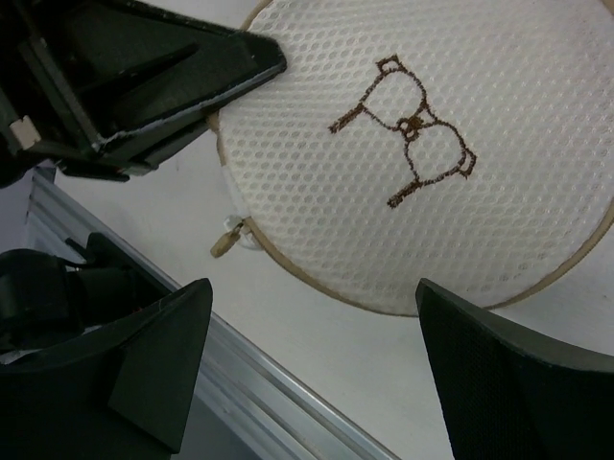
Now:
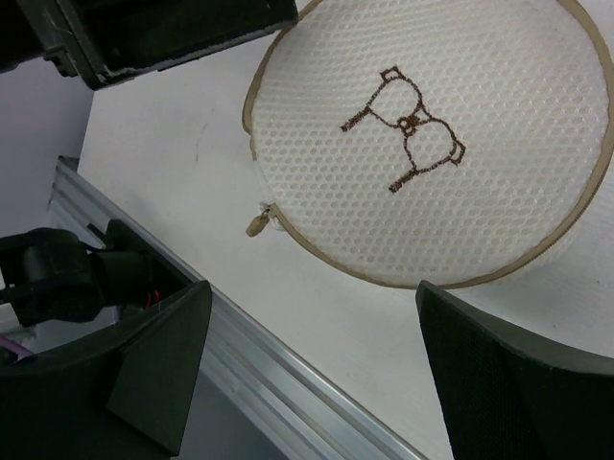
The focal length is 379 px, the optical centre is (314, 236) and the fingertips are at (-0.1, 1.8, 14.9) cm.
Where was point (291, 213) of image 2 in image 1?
[270, 230]
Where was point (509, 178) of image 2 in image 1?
[527, 195]
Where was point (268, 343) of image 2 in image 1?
[260, 362]
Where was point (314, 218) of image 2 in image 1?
[297, 236]
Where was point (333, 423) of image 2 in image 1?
[330, 444]
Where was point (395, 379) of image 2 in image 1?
[393, 399]
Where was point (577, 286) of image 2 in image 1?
[581, 300]
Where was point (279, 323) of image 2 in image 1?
[271, 341]
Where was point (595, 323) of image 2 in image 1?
[596, 335]
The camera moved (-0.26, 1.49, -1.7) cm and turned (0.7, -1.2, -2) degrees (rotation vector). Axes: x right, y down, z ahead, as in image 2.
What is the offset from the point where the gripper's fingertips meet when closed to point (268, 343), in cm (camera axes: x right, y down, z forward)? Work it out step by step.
Same point in image 1: (260, 362)
Lens distortion: small
Without the rotation = (260, 362) rotated by (-0.7, 1.2, 2) degrees = (263, 365)
Disparity in y = 365 − 343 = 22 px
Pixels from centre = 365 − 236 = 129 px
Depth = (focal length × move down − pixels from centre × move ahead) ÷ disparity = (379 × 1.49 − 129 × (-1.7)) ÷ 22 = (564.71 − (-219.3)) ÷ 22 = 784.01 ÷ 22 = 35.6 cm
Right of the camera = (x − centre x) × depth ÷ focal length = (268 − 314) × 35.6 ÷ 379 = -4.3 cm
Down from the camera = (y − centre y) × depth ÷ focal length = (343 − 236) × 35.6 ÷ 379 = 10.1 cm
Offset = (right, down, depth) − fingertips = (-4.3, 10.1, 35.6) − (-0.1, 1.8, 14.9) = (-4.2, 8.3, 20.7) cm
Between the fingers? no
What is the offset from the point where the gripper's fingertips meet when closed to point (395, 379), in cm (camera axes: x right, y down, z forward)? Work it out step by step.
Same point in image 1: (393, 399)
Lens distortion: small
Without the rotation = (393, 399) rotated by (-0.7, 1.2, 2) degrees = (396, 408)
Disparity in y = 408 − 379 = 29 px
Pixels from centre = 408 − 236 = 172 px
Depth = (focal length × move down − pixels from centre × move ahead) ÷ disparity = (379 × 1.49 − 172 × (-1.7)) ÷ 29 = (564.71 − (-292.4)) ÷ 29 = 857.11 ÷ 29 = 29.6 cm
Right of the camera ≈ 6.4 cm
Down from the camera ≈ 11.3 cm
Offset = (right, down, depth) − fingertips = (6.4, 11.3, 29.6) − (-0.1, 1.8, 14.9) = (6.5, 9.5, 14.7) cm
Between the fingers? no
